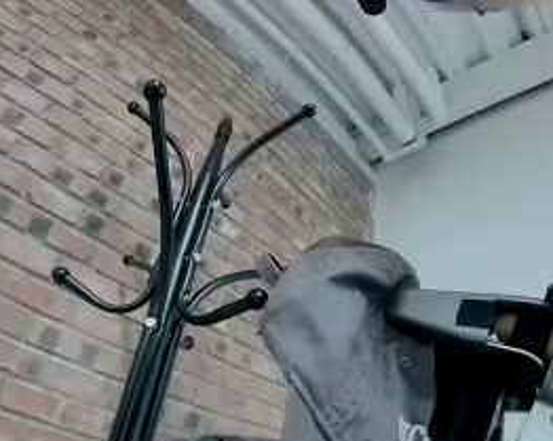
(1) The cap at (x=342, y=338) — depth?
A: 18.9 centimetres
B: 13.4 centimetres
C: 9.5 centimetres
D: 6.8 centimetres
Solution: A
(2) Would the stand at (x=176, y=275) be farther from the viewpoint than pixel (x=20, y=296)?
A: Yes
B: No
Solution: B
(3) Which object lies further away from the lens, pixel (x=134, y=243) or pixel (x=440, y=247)?
A: pixel (x=440, y=247)
B: pixel (x=134, y=243)
Solution: A
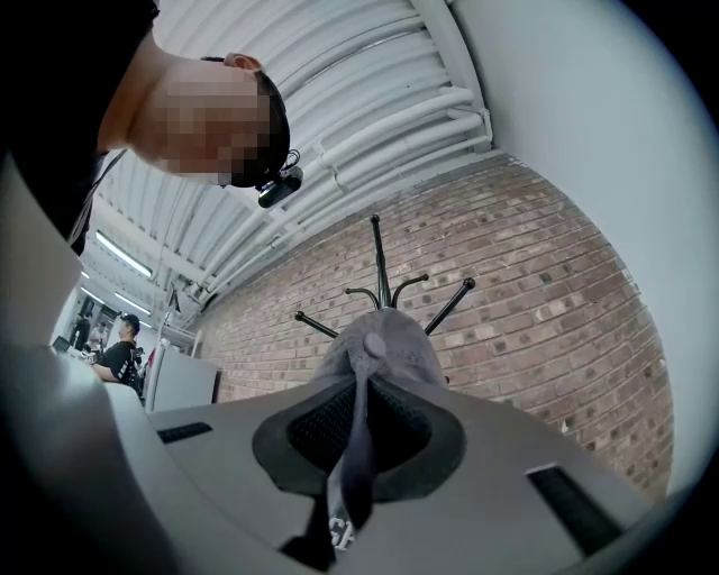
(4) The cap at (x=382, y=343) — depth?
A: 11.3 centimetres
B: 19.8 centimetres
Solution: A
(5) Would pixel (x=356, y=194) be farther from the viewpoint than the stand at (x=382, y=268)?
A: No
B: Yes
Solution: B
(6) Which object lies further away from the lens, pixel (x=303, y=227) or pixel (x=454, y=184)?
A: pixel (x=454, y=184)
B: pixel (x=303, y=227)
Solution: B
